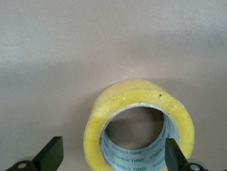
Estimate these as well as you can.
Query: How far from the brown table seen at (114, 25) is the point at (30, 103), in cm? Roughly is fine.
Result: 13
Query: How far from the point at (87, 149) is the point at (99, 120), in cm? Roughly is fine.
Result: 3
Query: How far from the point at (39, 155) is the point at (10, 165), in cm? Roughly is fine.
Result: 14
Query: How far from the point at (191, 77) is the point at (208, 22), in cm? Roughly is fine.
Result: 6
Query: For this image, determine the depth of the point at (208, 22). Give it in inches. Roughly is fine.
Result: 7
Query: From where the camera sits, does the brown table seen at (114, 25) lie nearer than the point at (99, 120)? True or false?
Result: False
